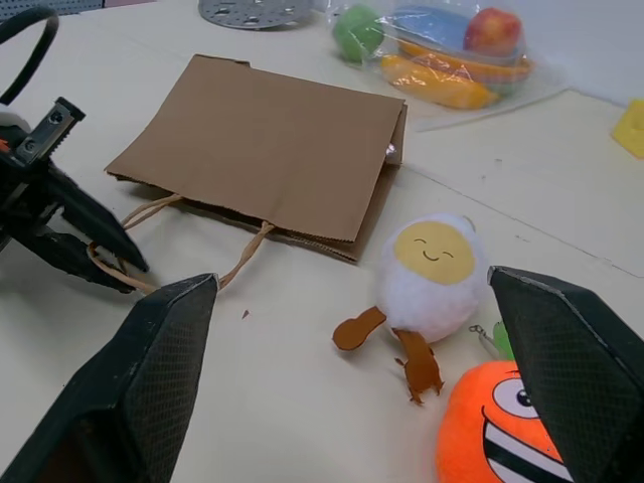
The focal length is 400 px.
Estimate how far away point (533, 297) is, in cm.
8.2
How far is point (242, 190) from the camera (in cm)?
29.3
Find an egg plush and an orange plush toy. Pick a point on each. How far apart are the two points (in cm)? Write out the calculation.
Egg plush: pixel (433, 271), depth ≈ 21.9 cm
Orange plush toy: pixel (493, 437), depth ≈ 16.1 cm
Difference in the image plane ≈ 6.4 cm
Depth difference = 21.9 - 16.1 = 5.8 cm
Straight-line distance = √(difference in the image plane² + depth difference²) = √(6.4² + 5.8²) = 8.6 cm
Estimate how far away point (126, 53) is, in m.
0.533
